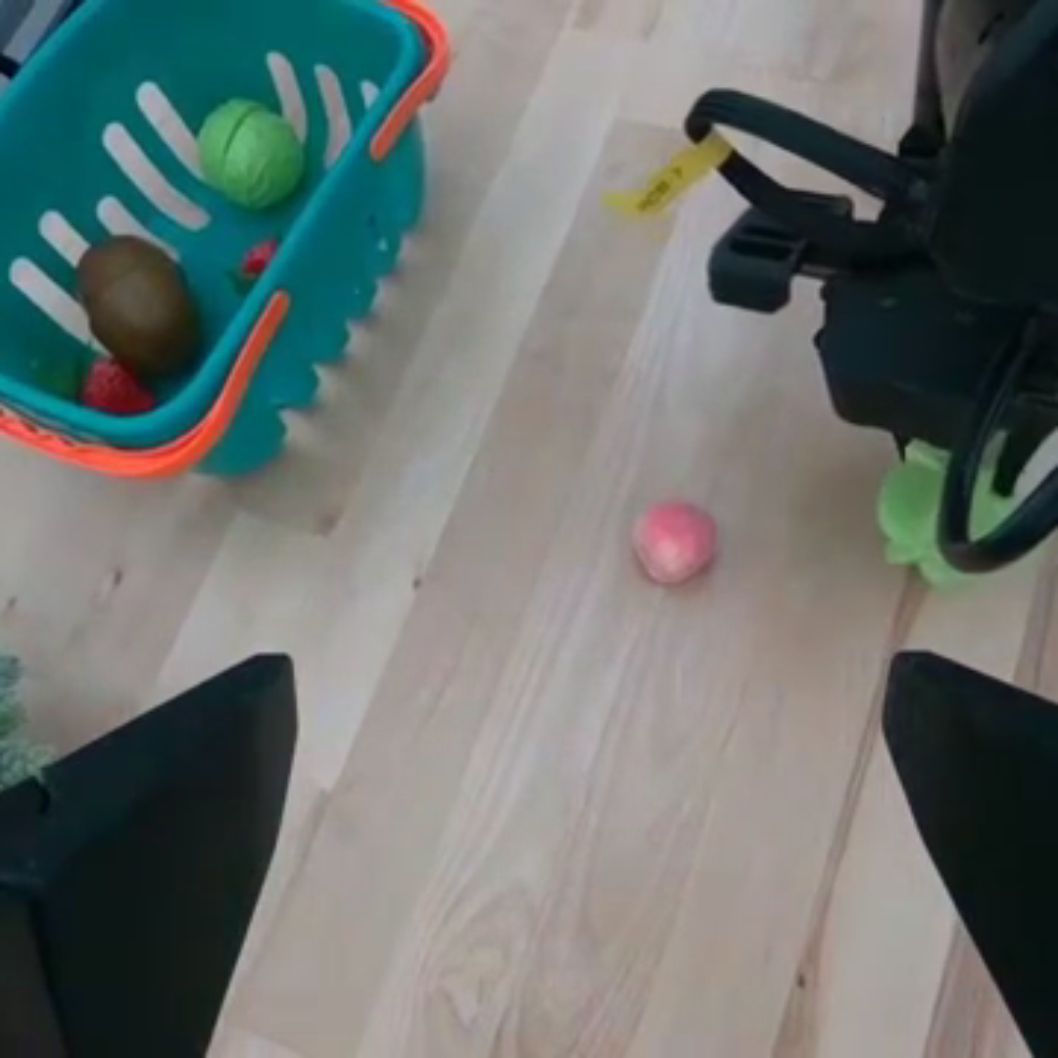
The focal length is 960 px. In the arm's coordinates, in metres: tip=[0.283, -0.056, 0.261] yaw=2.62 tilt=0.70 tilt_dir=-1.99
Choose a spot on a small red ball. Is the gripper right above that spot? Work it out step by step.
Small red ball: pixel (677, 527)
Where the gripper would land: (607, 831)
Error right in the picture ≈ 0.032 m
Error up in the picture ≈ 0.113 m
Picture right, in the arm's axes = (cos(yaw), sin(yaw)) = (cos(2.62), sin(2.62)) = (-0.867, 0.498)
Picture up, in the arm's axes = (-sin(yaw), cos(yaw)) = (-0.498, -0.867)
Move = error right × picture right + error up × picture up = 0.032 × (-0.867, 0.498) + 0.113 × (-0.498, -0.867) = (-0.084, -0.082) m
Goal = tip + move = (0.283, -0.056) + (-0.084, -0.082) = (0.199, -0.138) m
Distance to move = √((-0.084)² + (-0.082)²) = 0.117 m
Lined up (within 0.02 m)? 0.117 ≥ 0.02, so no
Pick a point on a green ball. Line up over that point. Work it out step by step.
Green ball: pixel (248, 136)
Where the gripper would land: (607, 831)
Error right in the picture ≈ -0.156 m
Error up in the picture ≈ 0.312 m
Picture right, in the arm's axes = (cos(yaw), sin(yaw)) = (cos(2.62), sin(2.62)) = (-0.867, 0.498)
Picture up, in the arm's axes = (-sin(yaw), cos(yaw)) = (-0.498, -0.867)
Move = error right × picture right + error up × picture up = -0.156 × (-0.867, 0.498) + 0.312 × (-0.498, -0.867) = (-0.020, -0.348) m
Goal = tip + move = (0.283, -0.056) + (-0.020, -0.348) = (0.263, -0.404) m
Distance to move = √((-0.020)² + (-0.348)²) = 0.349 m
Already lined up (within 0.02 m)? 0.349 ≥ 0.02, so no
